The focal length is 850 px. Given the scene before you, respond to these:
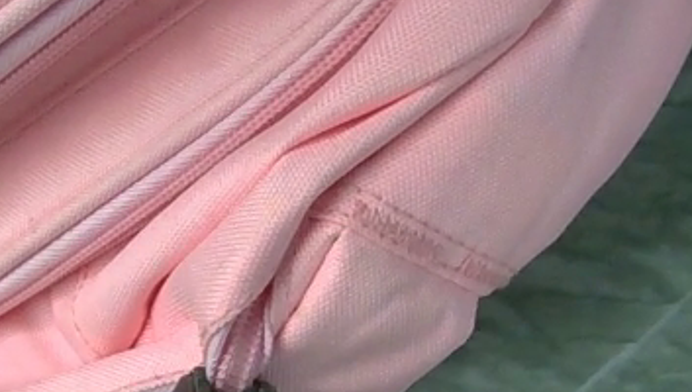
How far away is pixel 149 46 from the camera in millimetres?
156

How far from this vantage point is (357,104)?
0.15m

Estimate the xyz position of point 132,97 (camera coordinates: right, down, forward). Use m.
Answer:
(-0.040, -0.018, 0.156)

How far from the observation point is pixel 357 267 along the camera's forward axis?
147 millimetres

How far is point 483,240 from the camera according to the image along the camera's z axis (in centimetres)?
15.9

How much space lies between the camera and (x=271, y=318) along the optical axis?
0.14m

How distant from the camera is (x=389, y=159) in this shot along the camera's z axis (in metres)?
0.15

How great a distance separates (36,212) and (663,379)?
0.562ft

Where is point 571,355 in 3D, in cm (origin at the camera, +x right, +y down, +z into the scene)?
(6.3, 4.5, 24.3)

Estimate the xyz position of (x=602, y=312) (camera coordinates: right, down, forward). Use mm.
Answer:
(71, 33, 242)

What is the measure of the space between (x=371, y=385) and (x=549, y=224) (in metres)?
0.05

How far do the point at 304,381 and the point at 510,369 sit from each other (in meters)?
0.11

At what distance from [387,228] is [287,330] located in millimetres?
25

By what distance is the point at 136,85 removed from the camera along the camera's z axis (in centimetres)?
15.6

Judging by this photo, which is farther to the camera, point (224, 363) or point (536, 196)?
point (536, 196)

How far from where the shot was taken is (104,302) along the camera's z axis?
0.16m

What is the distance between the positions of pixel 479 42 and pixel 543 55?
1.4 centimetres

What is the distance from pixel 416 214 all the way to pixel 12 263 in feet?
0.26

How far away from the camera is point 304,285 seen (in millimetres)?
146
